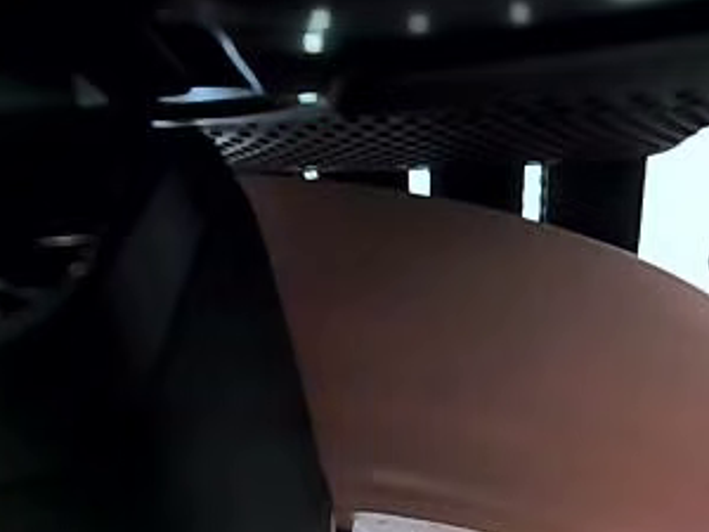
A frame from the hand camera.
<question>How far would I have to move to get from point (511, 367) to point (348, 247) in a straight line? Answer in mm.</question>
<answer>23 millimeters.</answer>
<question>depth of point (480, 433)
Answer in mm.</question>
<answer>78 millimeters.</answer>
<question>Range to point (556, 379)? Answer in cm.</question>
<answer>8.1 centimeters.</answer>
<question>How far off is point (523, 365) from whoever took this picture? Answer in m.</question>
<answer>0.080 meters.</answer>
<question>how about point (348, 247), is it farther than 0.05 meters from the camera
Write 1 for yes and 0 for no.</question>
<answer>1</answer>
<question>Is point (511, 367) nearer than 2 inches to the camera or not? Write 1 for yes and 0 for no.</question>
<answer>0</answer>
